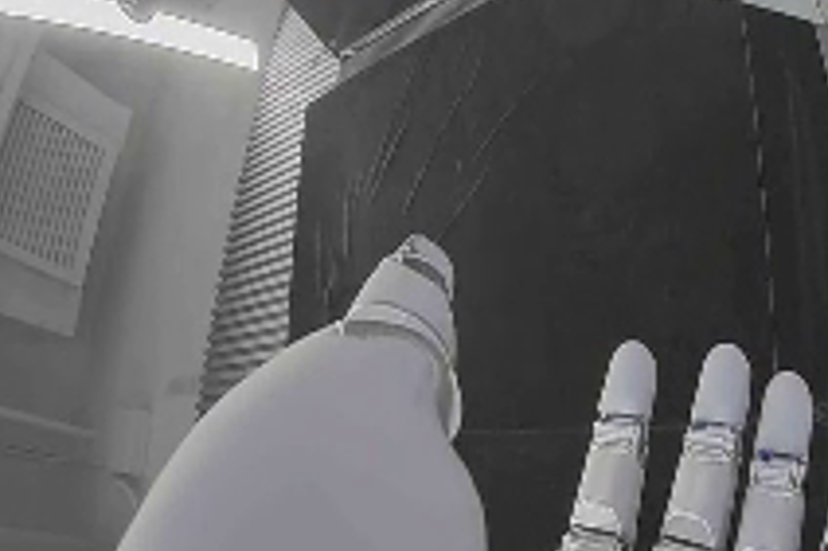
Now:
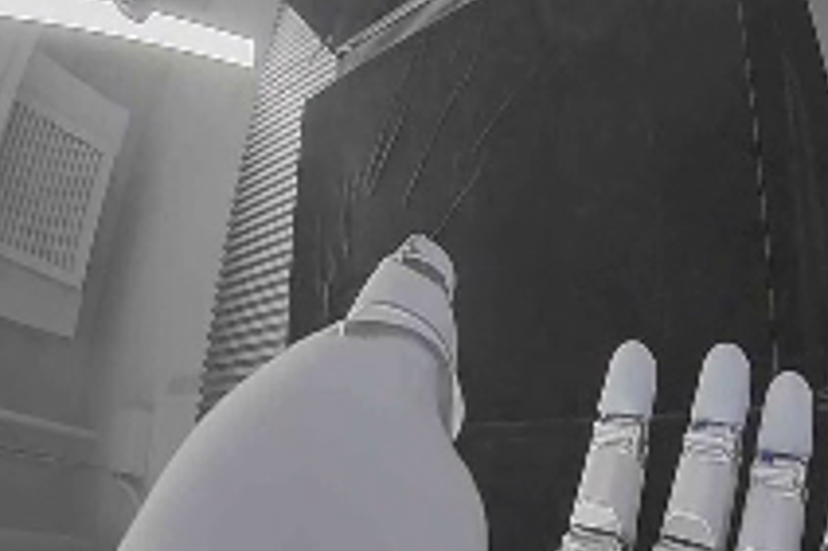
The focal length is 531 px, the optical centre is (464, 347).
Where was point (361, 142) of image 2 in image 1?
[363, 147]
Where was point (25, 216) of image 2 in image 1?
[26, 214]
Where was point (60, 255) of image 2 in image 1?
[61, 255]
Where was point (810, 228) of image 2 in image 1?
[812, 241]
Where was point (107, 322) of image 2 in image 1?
[107, 321]
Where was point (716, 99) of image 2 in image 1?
[719, 111]
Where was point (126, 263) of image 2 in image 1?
[127, 263]
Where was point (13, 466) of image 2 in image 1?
[12, 464]
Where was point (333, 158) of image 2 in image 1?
[335, 162]
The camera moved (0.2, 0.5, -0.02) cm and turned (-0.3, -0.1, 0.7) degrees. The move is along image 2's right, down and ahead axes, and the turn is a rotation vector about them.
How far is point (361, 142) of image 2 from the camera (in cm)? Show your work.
Same point in image 1: (363, 147)
Lens distortion: too large to triangulate
Estimated depth: about 129.8 cm
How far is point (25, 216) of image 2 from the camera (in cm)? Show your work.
Same point in image 1: (26, 214)
Lens distortion: too large to triangulate
Estimated depth: about 171.7 cm
